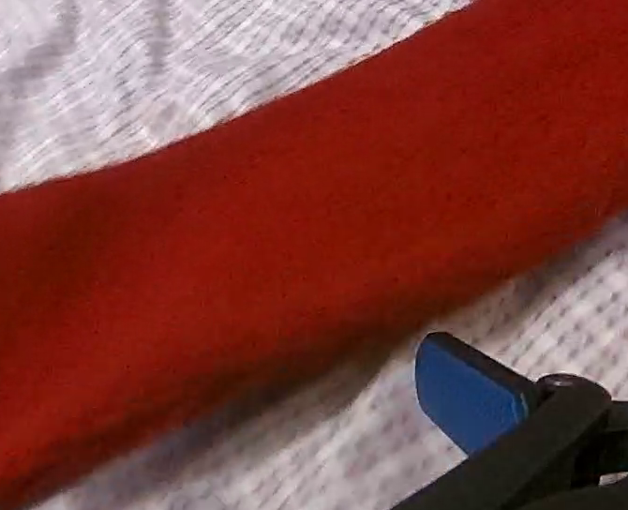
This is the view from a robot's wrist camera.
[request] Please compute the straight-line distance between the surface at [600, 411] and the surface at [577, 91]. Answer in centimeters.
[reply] The distance is about 14.6 centimeters.
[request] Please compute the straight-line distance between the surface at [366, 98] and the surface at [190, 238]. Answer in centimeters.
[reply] The distance is about 7.6 centimeters.
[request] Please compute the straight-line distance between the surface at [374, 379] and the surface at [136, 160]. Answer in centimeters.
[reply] The distance is about 12.3 centimeters.
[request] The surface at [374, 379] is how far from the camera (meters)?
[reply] It's about 0.185 meters away.
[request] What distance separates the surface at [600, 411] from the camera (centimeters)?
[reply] 8.5 centimeters, roughly.
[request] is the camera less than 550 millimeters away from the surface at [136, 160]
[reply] Yes.
